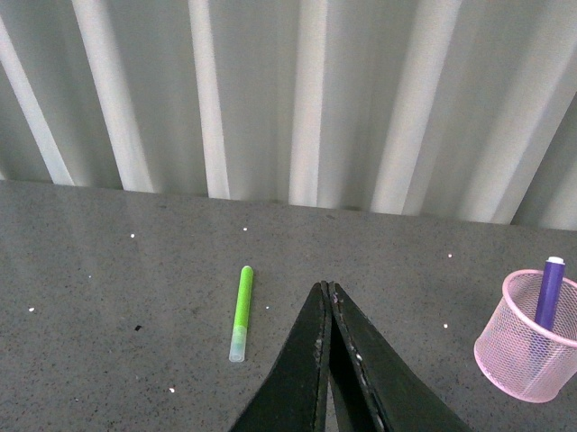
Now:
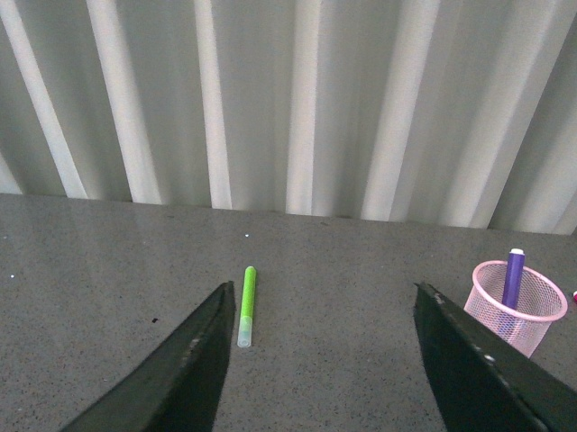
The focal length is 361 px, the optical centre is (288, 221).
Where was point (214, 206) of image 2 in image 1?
[210, 195]
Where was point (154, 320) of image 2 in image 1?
[137, 328]
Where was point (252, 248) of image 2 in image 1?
[250, 244]
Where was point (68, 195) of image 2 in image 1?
[54, 181]
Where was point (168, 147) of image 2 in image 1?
[160, 130]
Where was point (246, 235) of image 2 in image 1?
[244, 229]
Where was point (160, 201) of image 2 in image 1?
[152, 189]
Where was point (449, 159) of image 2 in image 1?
[471, 147]
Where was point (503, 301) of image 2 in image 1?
[536, 320]
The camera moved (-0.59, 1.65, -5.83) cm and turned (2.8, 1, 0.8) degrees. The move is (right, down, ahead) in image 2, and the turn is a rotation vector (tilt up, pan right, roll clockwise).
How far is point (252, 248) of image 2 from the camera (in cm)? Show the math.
Match in image 1: (250, 244)
Lens distortion: small
With the camera's turn undone = (250, 244) rotated by (-2.8, -1, -0.8) degrees = (244, 262)
Shift in y = 262 - 248 = 14 px
Pixels from centre = 262 - 221 = 41 px
Depth = (focal length · move down - pixels from centre · move ahead) / shift = (361 · 1.65 - 41 · (-5.83)) / 14 = (595.65 - (-239.03)) / 14 = 834.68 / 14 = 59.6 cm
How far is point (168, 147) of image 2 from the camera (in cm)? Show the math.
Match in image 1: (160, 130)
Lens distortion: small
With the camera's turn undone = (160, 130) rotated by (-2.8, -1, -0.8) degrees = (153, 150)
Shift in x = 153 - 168 = -15 px
Pixels from centre = 153 - 288 = -135 px
Depth = (focal length · move right - pixels from centre · move ahead) / shift = (361 · (-0.59) - (-135) · (-5.83)) / (-15) = (-212.99 - 787.05) / (-15) = -1000.04 / (-15) = 66.7 cm
